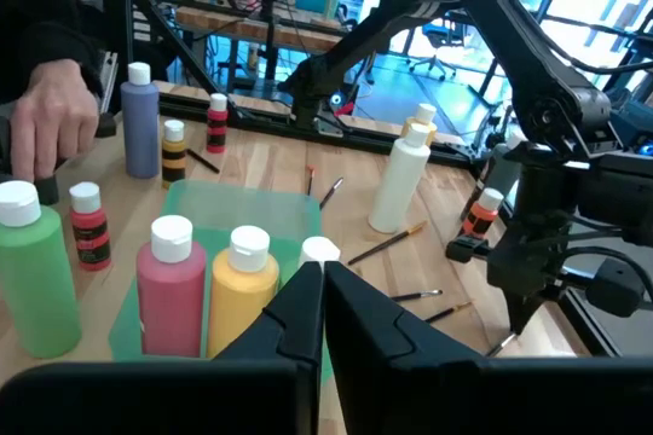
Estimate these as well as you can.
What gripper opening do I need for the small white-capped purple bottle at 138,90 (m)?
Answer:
Looks like 0.045 m.
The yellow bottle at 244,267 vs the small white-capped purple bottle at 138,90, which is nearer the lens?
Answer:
The yellow bottle is nearer.
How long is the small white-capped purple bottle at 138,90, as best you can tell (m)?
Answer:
I'd guess 0.163 m.
